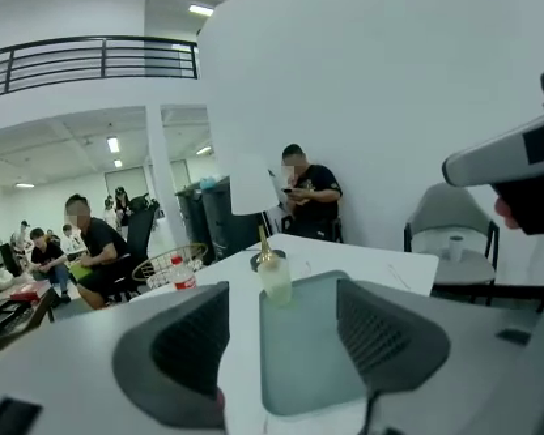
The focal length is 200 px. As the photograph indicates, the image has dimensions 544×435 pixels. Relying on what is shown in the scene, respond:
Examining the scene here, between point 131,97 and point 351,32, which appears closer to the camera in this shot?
point 351,32

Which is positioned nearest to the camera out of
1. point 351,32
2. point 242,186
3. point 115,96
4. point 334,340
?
point 334,340

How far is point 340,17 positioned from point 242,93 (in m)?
1.435

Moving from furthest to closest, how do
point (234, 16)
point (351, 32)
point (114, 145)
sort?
point (114, 145) → point (234, 16) → point (351, 32)

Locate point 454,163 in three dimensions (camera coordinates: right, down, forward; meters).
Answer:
(0.130, -0.034, 0.105)

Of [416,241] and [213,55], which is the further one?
[213,55]

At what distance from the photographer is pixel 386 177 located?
4.193 feet

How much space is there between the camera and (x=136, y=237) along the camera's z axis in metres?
1.724

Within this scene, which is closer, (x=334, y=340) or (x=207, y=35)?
(x=334, y=340)

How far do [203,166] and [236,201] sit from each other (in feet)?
25.197

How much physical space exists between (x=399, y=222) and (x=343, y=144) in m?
0.748

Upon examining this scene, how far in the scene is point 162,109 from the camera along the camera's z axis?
2622mm

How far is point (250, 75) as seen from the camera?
1913 mm

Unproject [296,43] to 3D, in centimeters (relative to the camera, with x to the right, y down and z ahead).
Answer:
(20.9, -156.6, 136.2)

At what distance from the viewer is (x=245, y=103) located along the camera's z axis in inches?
84.49

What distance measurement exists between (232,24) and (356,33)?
1.887 m

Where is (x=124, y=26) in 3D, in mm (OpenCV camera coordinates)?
(-2581, -3075, 1941)

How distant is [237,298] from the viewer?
0.569 meters

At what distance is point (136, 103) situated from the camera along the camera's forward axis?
7.420 ft

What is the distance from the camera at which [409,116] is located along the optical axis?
1005 millimetres

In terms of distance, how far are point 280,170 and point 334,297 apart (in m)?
1.732

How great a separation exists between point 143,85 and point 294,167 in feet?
8.968

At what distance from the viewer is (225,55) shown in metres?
2.126
